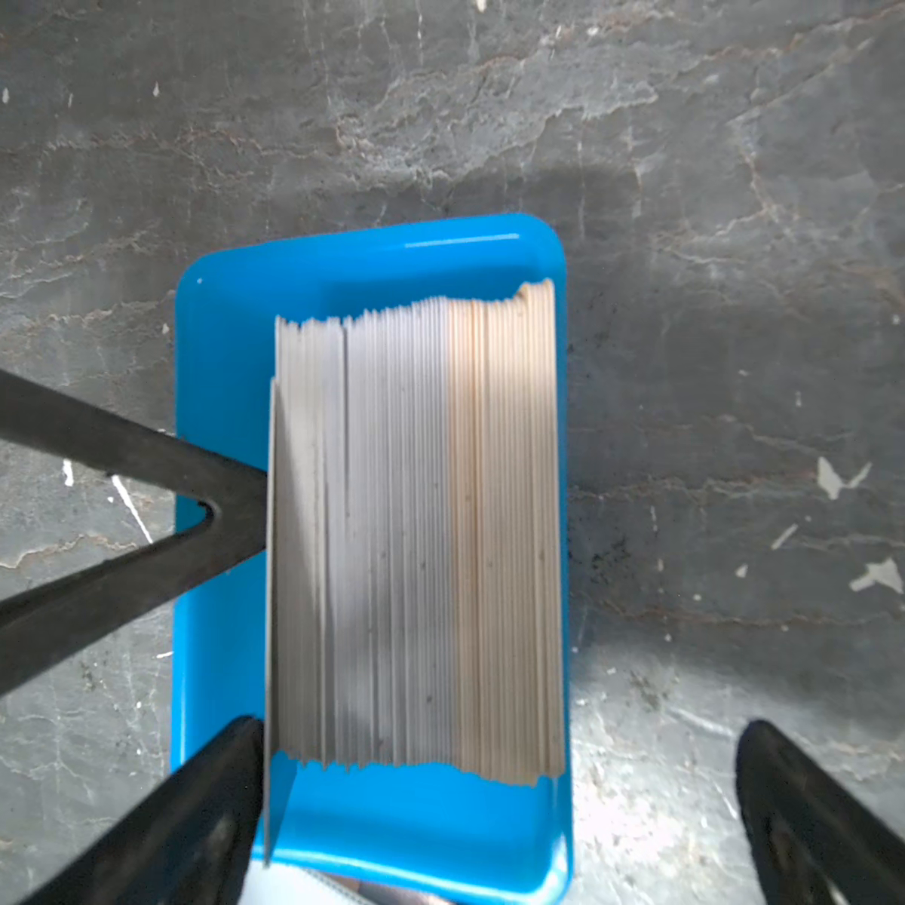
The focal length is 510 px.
I'd like to know the vertical offset, gripper frame, from my fingers' line to the blue tray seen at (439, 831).
Down 1.3 inches.
Is the blue tray leftward or rightward of the gripper?
Left.
